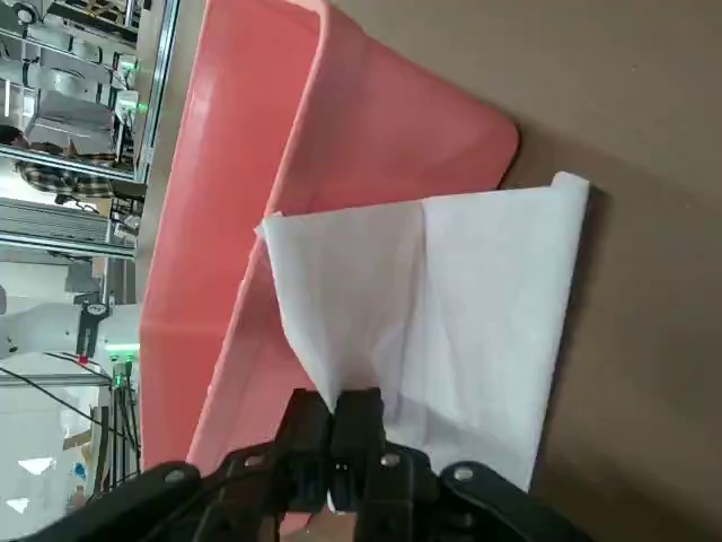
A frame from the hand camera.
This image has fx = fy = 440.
As seen in the photo, which lies farther from the camera: point (x=146, y=315) or the pink waste liquid container at (x=281, y=169)?
=> My answer is point (x=146, y=315).
Which is the far one, point (x=82, y=207) or point (x=502, y=269)?
=> I'd go with point (x=82, y=207).
i need the depth for point (x=49, y=54)
=> It's 308.6 cm away.
Give an estimate of the distance between point (x=349, y=62) and the pink waste liquid container at (x=281, y=169).
=> About 3.9 cm.
If I drew a straight line from point (x=146, y=315) to point (x=643, y=338), how long would it be?
=> Approximately 40.6 cm.
How far is it from point (x=49, y=54) over to point (x=502, y=269)?
=> I get 403.5 cm.
Looking at this photo, is point (x=116, y=103) or point (x=643, y=338) farther from where the picture was taken?
=> Point (x=116, y=103), by depth.
What is the distance between the camera and point (x=349, y=62)?
=> About 13.1 cm from the camera.
